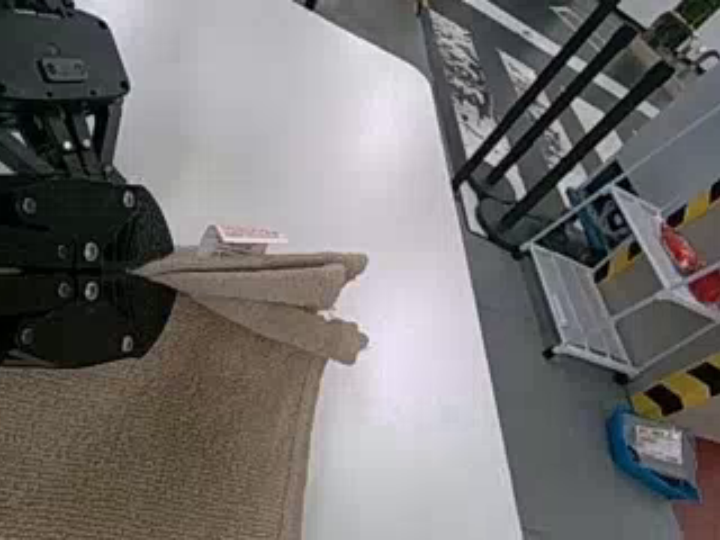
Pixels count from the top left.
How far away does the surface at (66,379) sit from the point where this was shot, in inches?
It's about 9.3 in away.

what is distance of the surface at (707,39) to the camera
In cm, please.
I'd say 814.2 cm.

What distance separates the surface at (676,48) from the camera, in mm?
8480 mm, roughly.

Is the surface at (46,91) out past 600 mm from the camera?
nope

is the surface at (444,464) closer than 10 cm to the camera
nope

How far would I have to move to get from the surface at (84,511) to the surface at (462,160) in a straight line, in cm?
About 251.4 cm, straight-line.

